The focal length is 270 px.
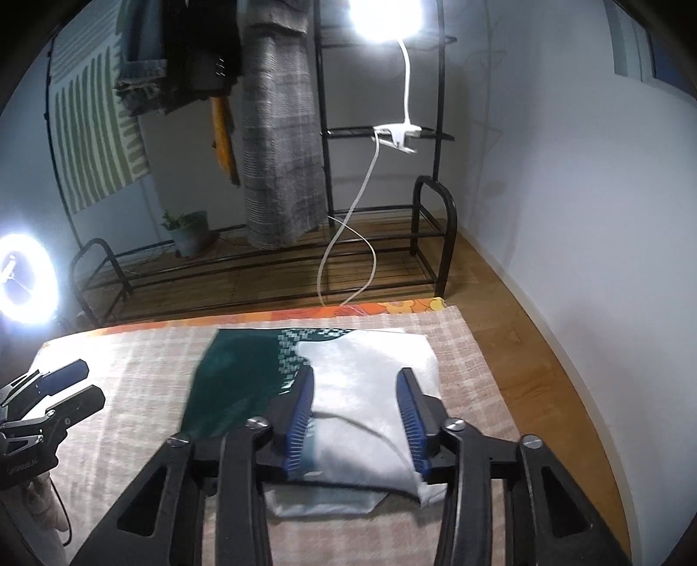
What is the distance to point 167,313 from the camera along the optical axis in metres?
0.897

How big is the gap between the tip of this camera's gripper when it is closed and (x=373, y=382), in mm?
198

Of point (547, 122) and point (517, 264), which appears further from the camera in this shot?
point (517, 264)

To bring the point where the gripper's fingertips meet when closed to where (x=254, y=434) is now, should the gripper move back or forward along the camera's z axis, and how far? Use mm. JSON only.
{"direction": "back", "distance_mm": 59}

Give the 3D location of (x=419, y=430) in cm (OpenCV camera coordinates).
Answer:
(2.2, 4.1, 7.6)

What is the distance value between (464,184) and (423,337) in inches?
44.76

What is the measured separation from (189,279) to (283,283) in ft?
1.500

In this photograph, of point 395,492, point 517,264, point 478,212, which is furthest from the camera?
point 478,212

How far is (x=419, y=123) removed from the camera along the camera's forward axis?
3.356ft

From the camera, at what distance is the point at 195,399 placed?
0.893ft

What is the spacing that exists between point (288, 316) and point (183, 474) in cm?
40.5

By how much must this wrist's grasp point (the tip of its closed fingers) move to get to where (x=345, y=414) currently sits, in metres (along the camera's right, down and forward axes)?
(-0.007, 0.090, 0.148)

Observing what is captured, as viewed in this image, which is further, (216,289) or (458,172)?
(458,172)

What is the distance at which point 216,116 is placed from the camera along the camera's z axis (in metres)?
0.498

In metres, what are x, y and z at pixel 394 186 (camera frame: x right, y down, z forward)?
(0.218, -0.573, 1.263)

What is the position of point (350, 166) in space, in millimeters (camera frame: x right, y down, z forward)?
(-6, -636, 1171)

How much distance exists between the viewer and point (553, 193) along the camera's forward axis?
62.8 centimetres

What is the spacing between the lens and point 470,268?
1045mm

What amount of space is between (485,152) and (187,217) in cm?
119.0

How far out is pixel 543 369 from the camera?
26.99 inches

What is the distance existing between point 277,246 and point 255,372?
0.368m

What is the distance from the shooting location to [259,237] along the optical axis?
58.1 cm

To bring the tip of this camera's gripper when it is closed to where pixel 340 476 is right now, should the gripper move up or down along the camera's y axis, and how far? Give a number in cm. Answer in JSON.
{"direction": "down", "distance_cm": 13.3}

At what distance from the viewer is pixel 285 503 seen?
21.8 centimetres

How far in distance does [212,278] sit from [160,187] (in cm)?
65.1

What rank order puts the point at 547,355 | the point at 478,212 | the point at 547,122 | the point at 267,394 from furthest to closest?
the point at 478,212, the point at 547,355, the point at 547,122, the point at 267,394

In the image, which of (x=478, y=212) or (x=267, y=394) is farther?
(x=478, y=212)
